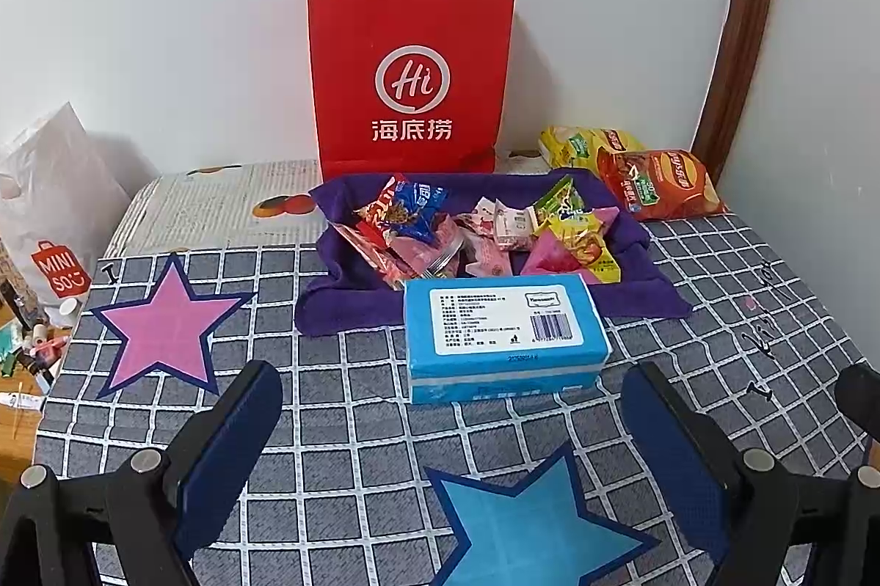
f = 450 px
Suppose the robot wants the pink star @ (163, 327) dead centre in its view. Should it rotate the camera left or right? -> left
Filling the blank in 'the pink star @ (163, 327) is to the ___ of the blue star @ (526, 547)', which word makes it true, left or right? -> left
